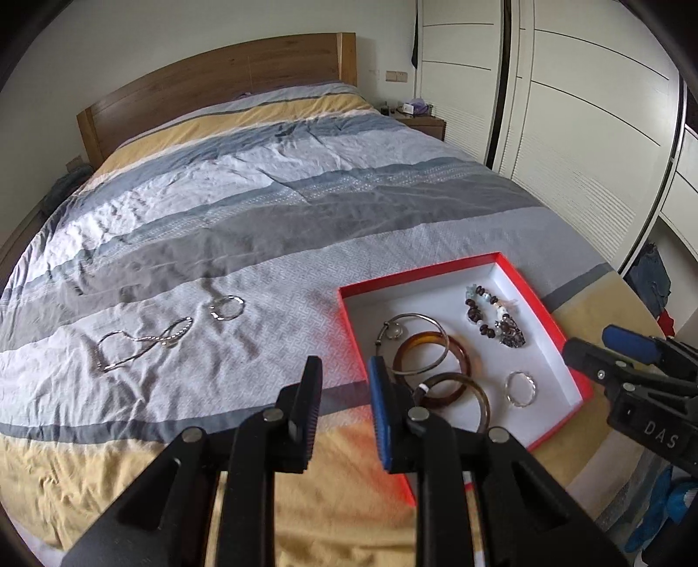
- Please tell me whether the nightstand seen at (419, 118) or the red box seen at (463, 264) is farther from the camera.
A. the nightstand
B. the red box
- A.
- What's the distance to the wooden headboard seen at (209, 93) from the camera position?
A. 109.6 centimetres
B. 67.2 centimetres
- A.
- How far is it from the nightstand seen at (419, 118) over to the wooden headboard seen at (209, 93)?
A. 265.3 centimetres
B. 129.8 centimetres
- B.
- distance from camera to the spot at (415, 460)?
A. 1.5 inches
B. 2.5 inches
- B.
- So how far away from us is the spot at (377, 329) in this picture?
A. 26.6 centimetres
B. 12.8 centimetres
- A.
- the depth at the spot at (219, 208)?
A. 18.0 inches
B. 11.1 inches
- A.
